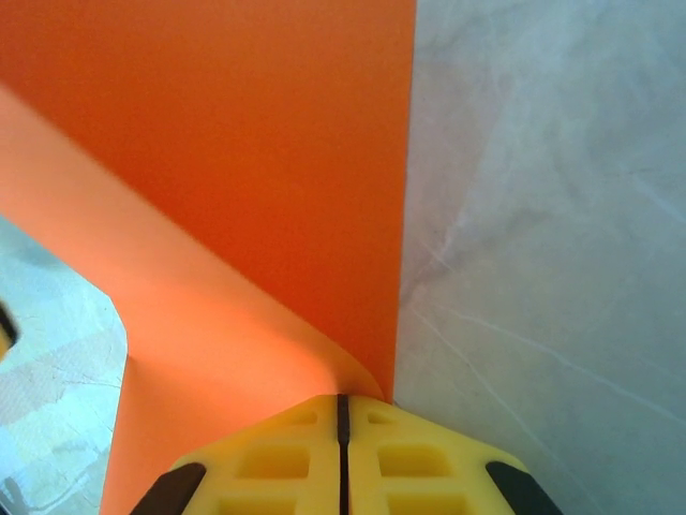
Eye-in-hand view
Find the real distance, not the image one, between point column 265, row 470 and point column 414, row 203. 5.1 cm
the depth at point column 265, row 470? 7.1 cm
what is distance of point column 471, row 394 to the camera 7.4 cm
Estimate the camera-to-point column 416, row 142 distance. 6.6 cm
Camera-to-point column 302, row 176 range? 7.8 cm
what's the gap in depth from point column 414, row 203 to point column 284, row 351 2.7 cm
